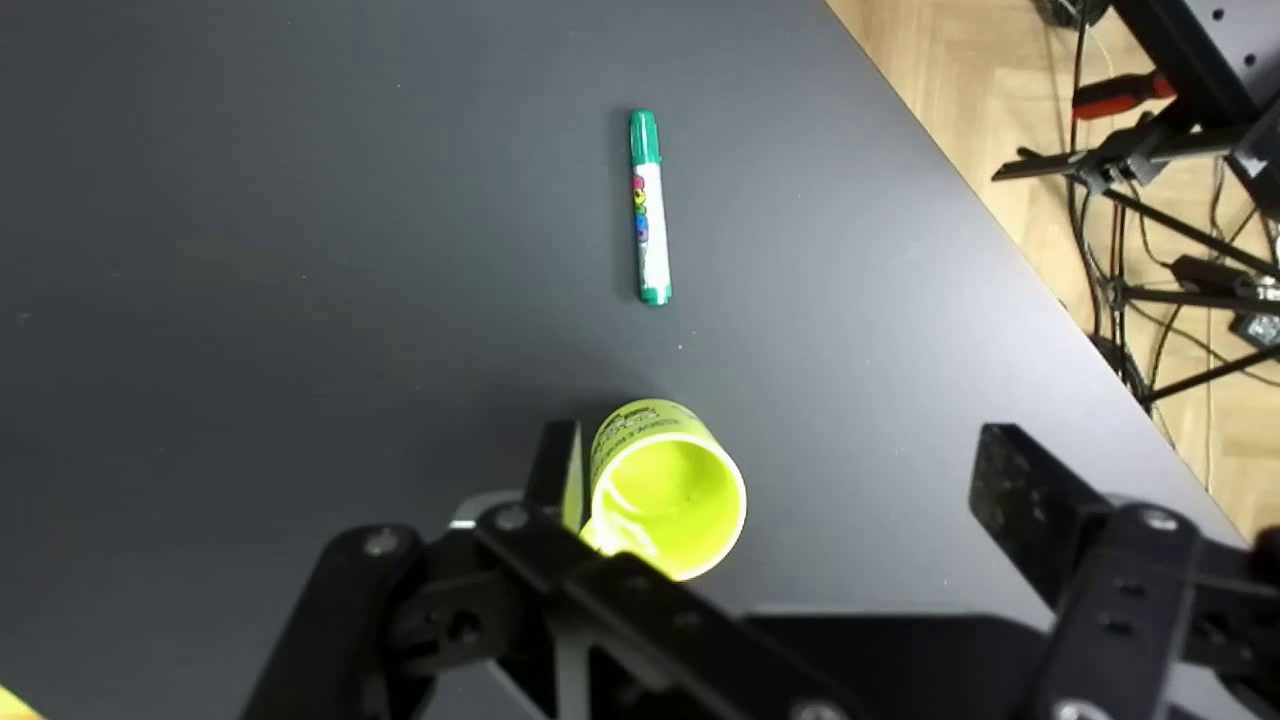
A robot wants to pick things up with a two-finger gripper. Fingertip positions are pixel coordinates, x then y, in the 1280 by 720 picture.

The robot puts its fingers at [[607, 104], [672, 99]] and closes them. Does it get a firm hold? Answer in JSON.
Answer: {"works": false, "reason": "slips"}

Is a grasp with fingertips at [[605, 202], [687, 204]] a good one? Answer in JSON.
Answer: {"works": true}

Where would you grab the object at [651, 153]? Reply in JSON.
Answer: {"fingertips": [[617, 210], [680, 204]]}

